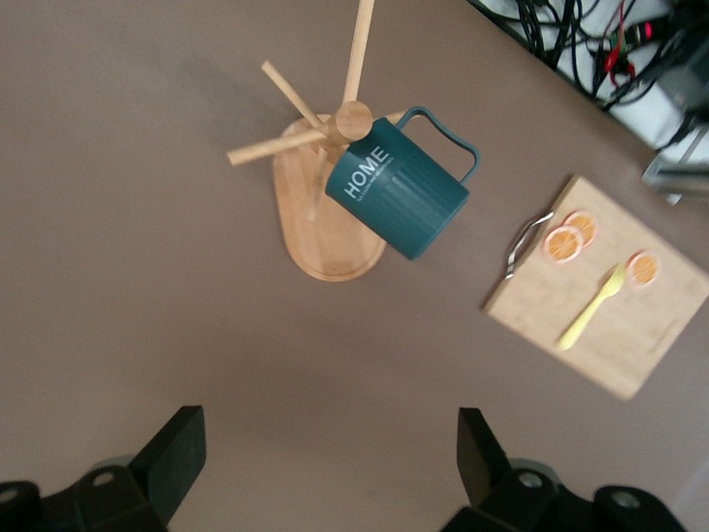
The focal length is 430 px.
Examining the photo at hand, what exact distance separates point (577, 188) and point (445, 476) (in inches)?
19.75

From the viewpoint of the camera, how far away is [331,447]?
66.2 centimetres

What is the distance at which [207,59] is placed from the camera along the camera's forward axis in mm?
509

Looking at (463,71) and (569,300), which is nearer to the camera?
(463,71)

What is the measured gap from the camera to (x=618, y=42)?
0.587 metres

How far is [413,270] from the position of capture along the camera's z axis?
24.34 inches

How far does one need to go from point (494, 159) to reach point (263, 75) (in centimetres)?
32.8

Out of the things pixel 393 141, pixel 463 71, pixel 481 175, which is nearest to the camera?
pixel 393 141

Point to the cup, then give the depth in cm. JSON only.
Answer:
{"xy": [398, 190], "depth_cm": 32.7}

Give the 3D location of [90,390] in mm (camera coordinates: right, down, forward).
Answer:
(-363, 162, 576)

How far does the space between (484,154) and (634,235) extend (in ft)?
0.906

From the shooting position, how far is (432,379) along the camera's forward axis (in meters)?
0.665

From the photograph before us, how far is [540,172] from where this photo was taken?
61.7cm

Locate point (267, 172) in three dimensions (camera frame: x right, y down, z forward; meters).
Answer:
(-0.116, -0.126, 0.551)

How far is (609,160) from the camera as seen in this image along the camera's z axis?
24.89 inches

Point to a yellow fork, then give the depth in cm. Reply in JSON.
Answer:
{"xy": [589, 310], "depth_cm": 66.5}

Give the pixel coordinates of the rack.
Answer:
(321, 198)

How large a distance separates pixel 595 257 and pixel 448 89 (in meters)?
0.337

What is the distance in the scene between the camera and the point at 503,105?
585 millimetres

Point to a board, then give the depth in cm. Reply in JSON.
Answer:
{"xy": [653, 331], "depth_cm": 70.5}

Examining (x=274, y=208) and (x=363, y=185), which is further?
(x=274, y=208)
